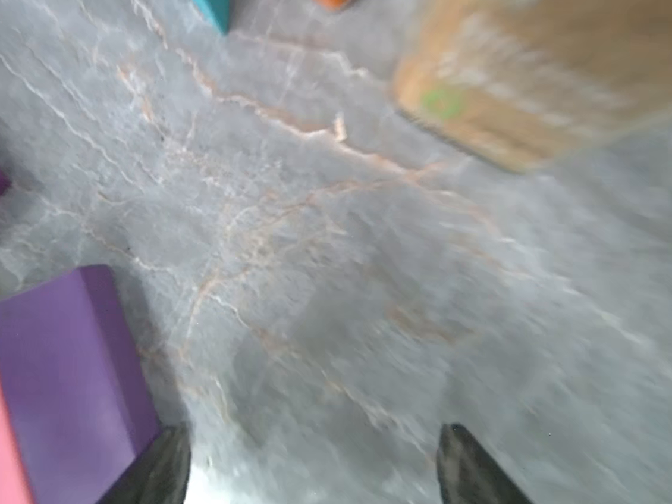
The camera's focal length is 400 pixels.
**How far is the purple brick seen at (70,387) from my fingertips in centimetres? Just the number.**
6.5

